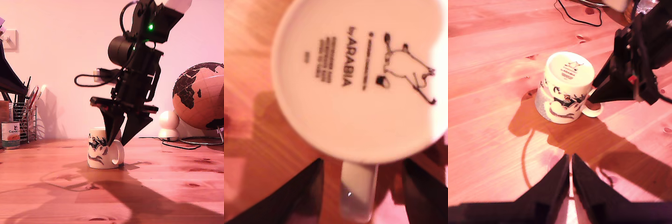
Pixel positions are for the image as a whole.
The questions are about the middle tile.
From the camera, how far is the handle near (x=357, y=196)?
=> 0.126 m
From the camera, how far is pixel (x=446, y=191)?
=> 0.098 m
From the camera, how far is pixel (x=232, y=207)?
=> 0.198 m
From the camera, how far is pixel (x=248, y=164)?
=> 0.196 m
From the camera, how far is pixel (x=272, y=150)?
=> 0.193 m
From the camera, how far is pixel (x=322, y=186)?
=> 0.128 m
